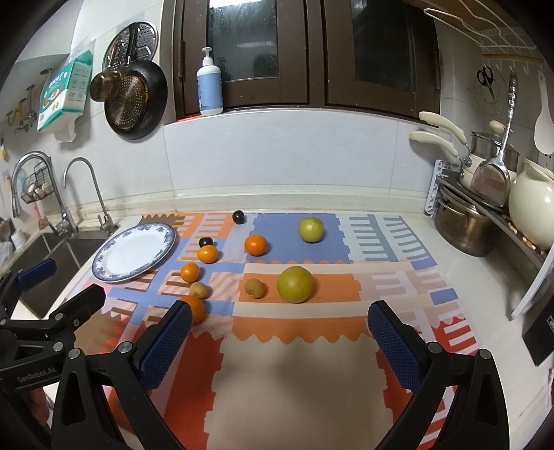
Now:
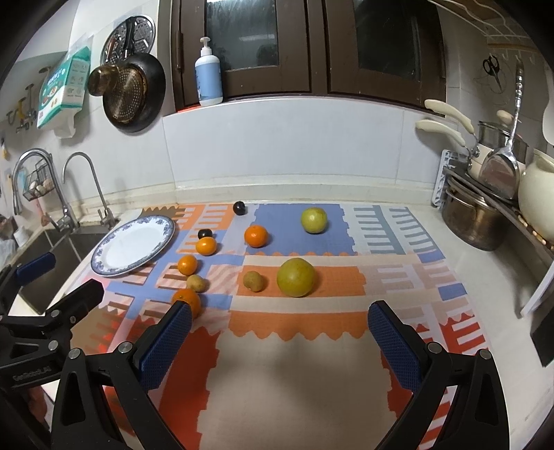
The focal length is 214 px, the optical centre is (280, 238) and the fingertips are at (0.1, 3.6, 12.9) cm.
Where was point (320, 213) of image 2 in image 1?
[317, 222]
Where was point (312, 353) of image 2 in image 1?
[311, 356]
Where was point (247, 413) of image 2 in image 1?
[250, 413]
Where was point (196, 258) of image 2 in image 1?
[198, 266]
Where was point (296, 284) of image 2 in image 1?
[295, 291]
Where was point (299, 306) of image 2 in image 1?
[298, 311]
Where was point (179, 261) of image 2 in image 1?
[182, 269]
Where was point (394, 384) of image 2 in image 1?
[391, 383]
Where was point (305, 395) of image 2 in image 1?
[305, 394]
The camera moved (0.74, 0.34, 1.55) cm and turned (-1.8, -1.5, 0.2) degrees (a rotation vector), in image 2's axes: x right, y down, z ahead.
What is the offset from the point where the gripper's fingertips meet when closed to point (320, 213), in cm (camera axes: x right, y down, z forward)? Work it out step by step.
Same point in image 1: (317, 222)
Lens distortion: small
Corrected for the turn = (317, 222) rotated by (1.8, 1.5, -0.2) degrees = (323, 215)
Parallax in x = 323 − 320 = 3 px, too small to triangulate
Estimated depth ≈ 36.9 cm
Right of the camera ≈ 7.1 cm
Down from the camera ≈ -4.5 cm
From the fingertips = (right, down, depth) − fingertips = (7.1, -4.5, 36.9) − (0.1, 3.6, 12.9) = (7.0, -8.1, 24.0) cm
Between the fingers? no
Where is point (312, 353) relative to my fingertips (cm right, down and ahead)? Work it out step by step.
Same point in image 1: (311, 356)
Lens distortion: too large to triangulate
Estimated depth ≈ 20.6 cm
Right of the camera ≈ 3.5 cm
Down from the camera ≈ 12.5 cm
From the fingertips = (right, down, depth) − fingertips = (3.5, 12.5, 20.6) − (0.1, 3.6, 12.9) = (3.4, 8.9, 7.7) cm
Between the fingers? no
